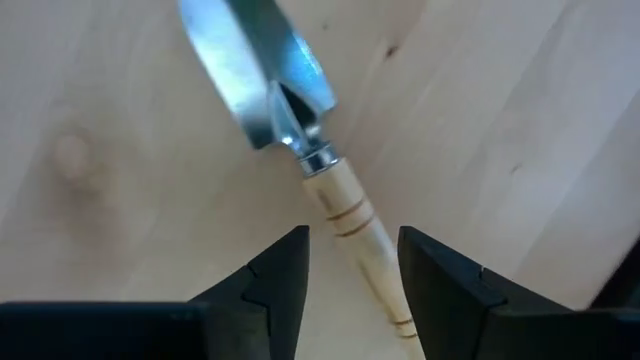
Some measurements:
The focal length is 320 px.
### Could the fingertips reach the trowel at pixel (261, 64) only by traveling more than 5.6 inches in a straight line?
No.

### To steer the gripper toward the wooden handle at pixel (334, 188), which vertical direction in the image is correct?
Up.

